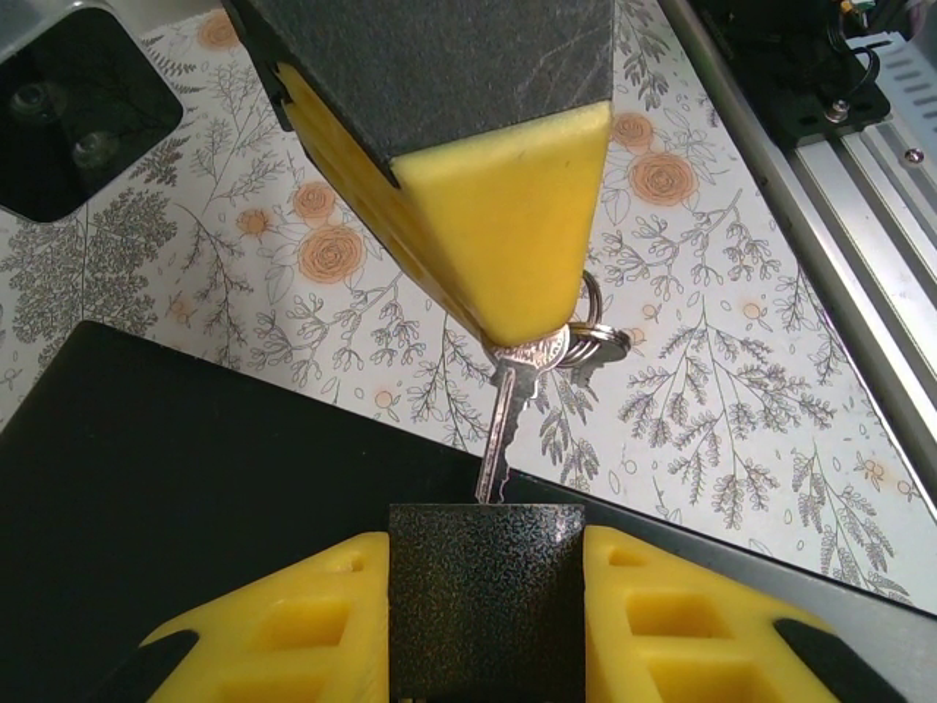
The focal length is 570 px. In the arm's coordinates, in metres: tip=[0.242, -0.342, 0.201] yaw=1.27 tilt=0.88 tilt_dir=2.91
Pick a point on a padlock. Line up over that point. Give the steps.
Padlock: at (486, 588)
Spot straight below the gripper: (484, 561)
Error right in the picture ≈ 0.000 m
Error up in the picture ≈ -0.004 m
Picture right, in the arm's axes = (cos(yaw), sin(yaw)) = (cos(1.27), sin(1.27)) = (0.296, 0.955)
Picture up, in the arm's axes = (-sin(yaw), cos(yaw)) = (-0.955, 0.296)
Move = error right × picture right + error up × picture up = 0.000 × (0.296, 0.955) + (-0.004) × (-0.955, 0.296) = (0.004, -0.001) m
New position = tip + move = (0.242, -0.342) + (0.004, -0.001) = (0.246, -0.343) m
Length of the move = √(0.004² + (-0.001)²) = 0.004 m
Lined up before the move (within 0.02 m)? 0.004 < 0.02, so yes
